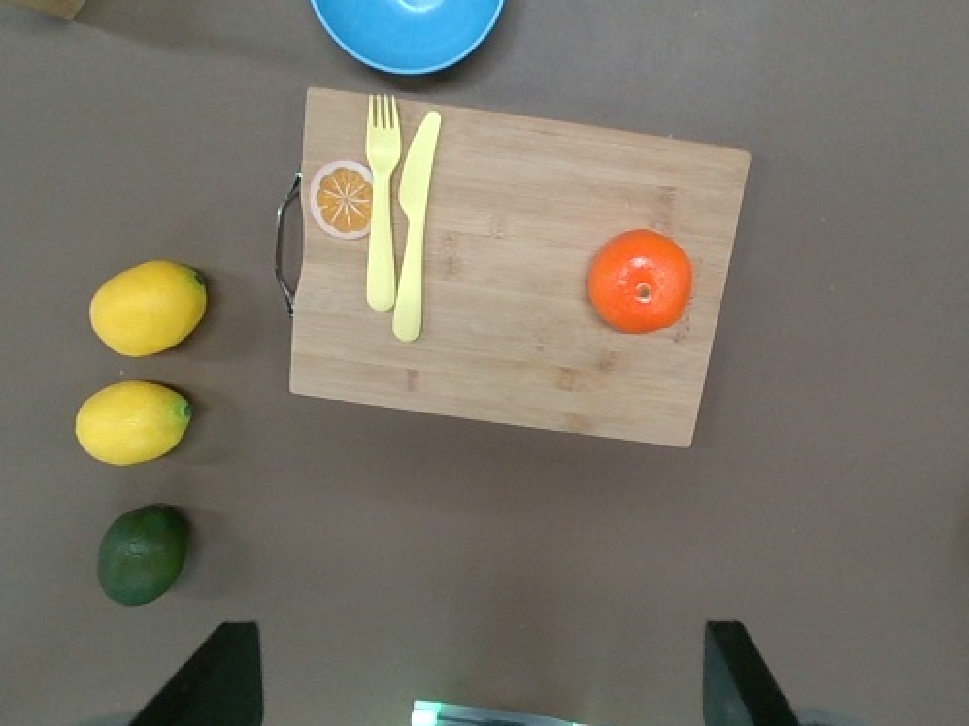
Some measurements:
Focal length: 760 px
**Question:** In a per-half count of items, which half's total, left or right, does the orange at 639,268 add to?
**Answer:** Right.

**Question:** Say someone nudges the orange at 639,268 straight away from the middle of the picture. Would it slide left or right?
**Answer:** Right.

